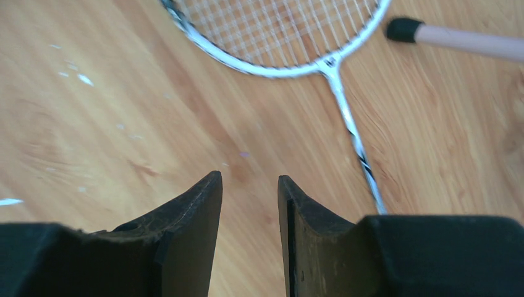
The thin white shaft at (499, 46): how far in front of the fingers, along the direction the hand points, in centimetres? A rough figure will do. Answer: 8 centimetres.
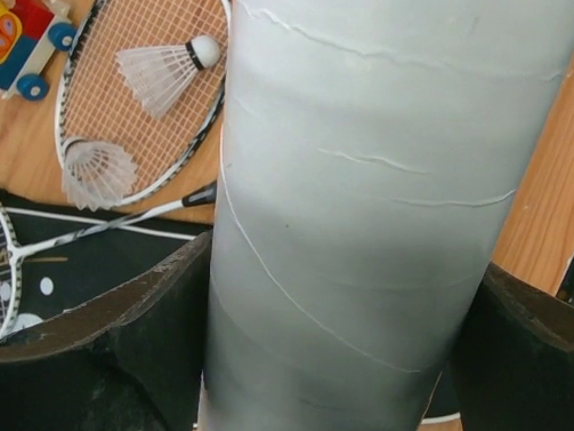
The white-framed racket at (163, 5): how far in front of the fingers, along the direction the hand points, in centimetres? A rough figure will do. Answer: 34 centimetres.
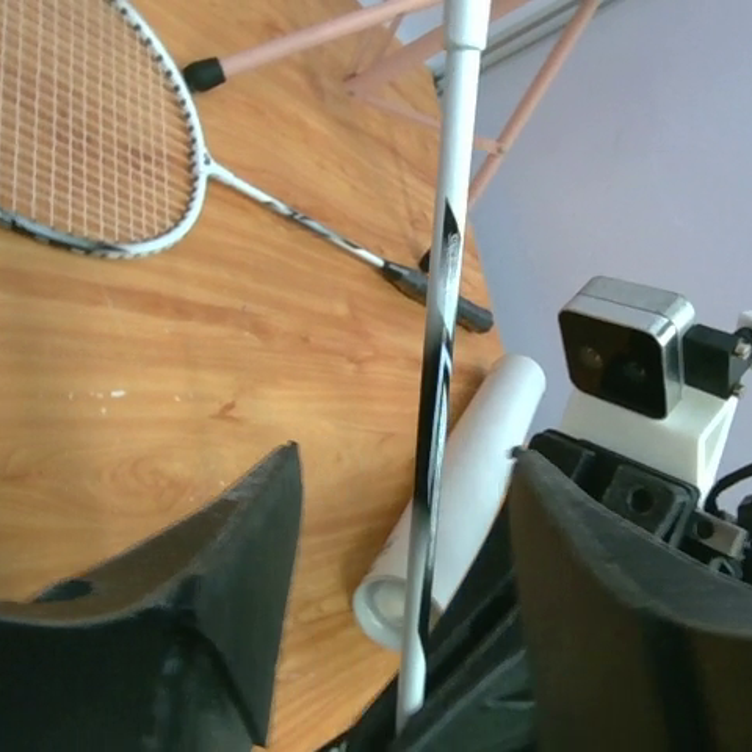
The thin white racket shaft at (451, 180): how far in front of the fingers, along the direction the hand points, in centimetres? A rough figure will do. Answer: 5 centimetres.
